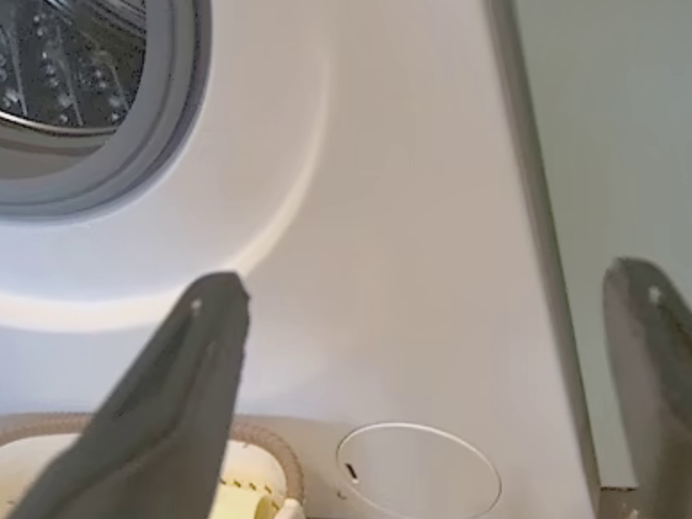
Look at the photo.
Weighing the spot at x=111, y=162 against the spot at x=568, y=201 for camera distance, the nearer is the spot at x=568, y=201.
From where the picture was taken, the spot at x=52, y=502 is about 8 centimetres away.
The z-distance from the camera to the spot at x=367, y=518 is 63 centimetres.
